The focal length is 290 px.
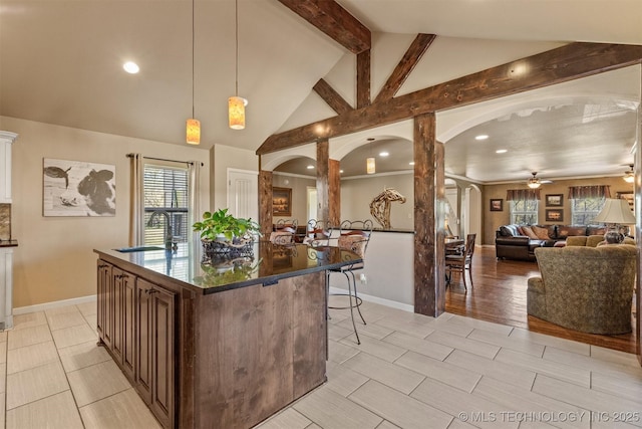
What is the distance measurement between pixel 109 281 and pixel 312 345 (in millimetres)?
1773

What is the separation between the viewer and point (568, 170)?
28.3 ft

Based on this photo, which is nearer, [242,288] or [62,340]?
[242,288]

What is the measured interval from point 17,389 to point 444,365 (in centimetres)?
322

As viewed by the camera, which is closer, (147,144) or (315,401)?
(315,401)

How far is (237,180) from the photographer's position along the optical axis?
5.49 meters

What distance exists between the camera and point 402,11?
9.47 feet

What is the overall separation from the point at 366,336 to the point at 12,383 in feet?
9.45

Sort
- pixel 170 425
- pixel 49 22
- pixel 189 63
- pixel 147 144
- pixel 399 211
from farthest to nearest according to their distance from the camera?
1. pixel 399 211
2. pixel 147 144
3. pixel 189 63
4. pixel 49 22
5. pixel 170 425

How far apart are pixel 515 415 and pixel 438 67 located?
3.44 meters

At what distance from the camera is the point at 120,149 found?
14.6 ft

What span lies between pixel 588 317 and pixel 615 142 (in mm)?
4392

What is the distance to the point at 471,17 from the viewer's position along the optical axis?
2525 millimetres

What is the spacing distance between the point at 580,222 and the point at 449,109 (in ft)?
31.7

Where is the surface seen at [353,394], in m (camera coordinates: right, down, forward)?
(0.23, 1.24, 2.00)

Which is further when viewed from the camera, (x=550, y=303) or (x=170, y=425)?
(x=550, y=303)

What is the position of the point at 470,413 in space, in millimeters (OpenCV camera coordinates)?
(939, 1244, 1817)

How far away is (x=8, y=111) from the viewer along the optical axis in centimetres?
355

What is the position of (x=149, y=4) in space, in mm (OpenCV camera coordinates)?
(-1736, -2129, 2945)

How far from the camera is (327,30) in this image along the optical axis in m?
3.50

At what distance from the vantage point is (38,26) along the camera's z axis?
281 cm

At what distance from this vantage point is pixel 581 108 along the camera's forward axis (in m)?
3.84

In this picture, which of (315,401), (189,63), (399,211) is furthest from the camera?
(399,211)
